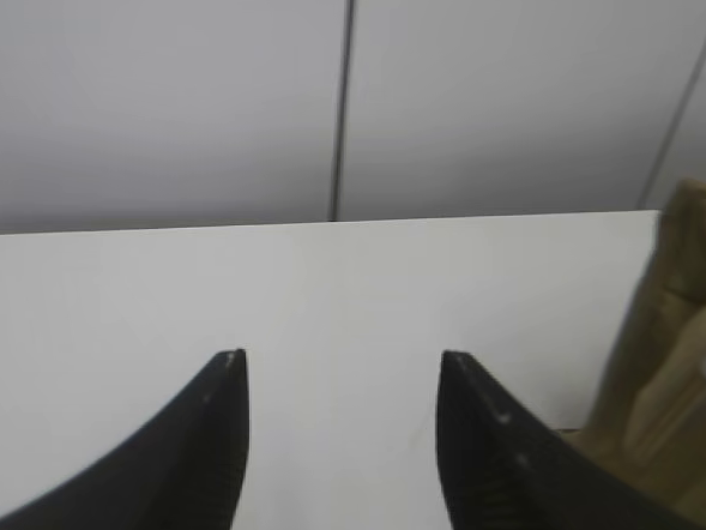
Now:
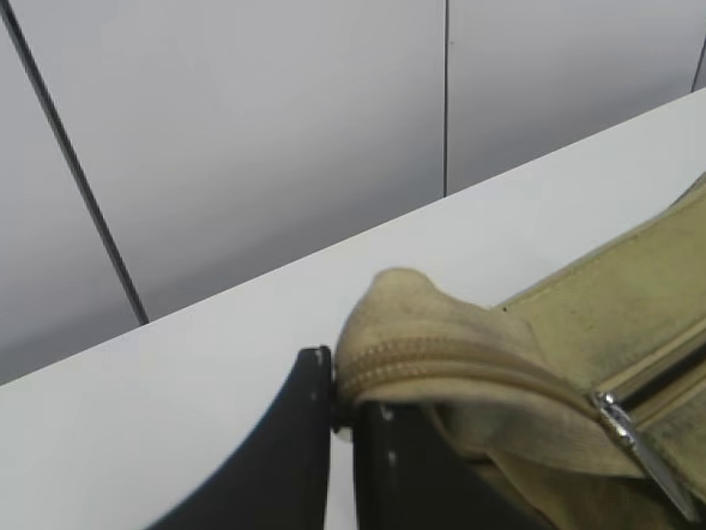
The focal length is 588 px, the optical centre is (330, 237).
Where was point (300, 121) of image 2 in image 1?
[524, 96]
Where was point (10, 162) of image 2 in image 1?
[290, 49]
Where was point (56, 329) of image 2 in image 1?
[262, 205]
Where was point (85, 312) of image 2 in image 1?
[288, 200]
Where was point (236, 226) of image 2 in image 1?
[431, 174]
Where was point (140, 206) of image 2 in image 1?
[365, 125]
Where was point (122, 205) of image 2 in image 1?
[352, 119]
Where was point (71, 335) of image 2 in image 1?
[270, 215]
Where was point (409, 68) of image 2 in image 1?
[642, 80]
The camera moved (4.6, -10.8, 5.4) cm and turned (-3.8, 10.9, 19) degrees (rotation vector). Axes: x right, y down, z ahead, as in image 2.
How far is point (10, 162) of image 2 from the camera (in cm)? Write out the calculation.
Match in image 1: (290, 49)
Lens distortion: small
Without the rotation = (290, 49) rotated by (3.8, -10.9, -19) degrees = (104, 41)
Parallax in y = 41 - 162 = -121 px
Pixels from centre = 41 - 237 = -196 px
Depth = (focal length * move down - pixels from centre * move ahead) / parallax = (588 * (-10.8) - (-196) * 5.4) / (-121) = (-6350.4 - (-1058.4)) / (-121) = -5292 / (-121) = 43.7 cm
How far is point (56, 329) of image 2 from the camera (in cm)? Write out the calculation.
Match in image 1: (262, 205)
Lens distortion: small
Without the rotation = (262, 205) rotated by (3.8, -10.9, -19) degrees = (132, 208)
Parallax in y = 208 - 329 = -121 px
Pixels from centre = 208 - 237 = -29 px
Depth = (focal length * move down - pixels from centre * move ahead) / parallax = (588 * (-10.8) - (-29) * 5.4) / (-121) = (-6350.4 - (-156.6)) / (-121) = -6193.8 / (-121) = 51.2 cm
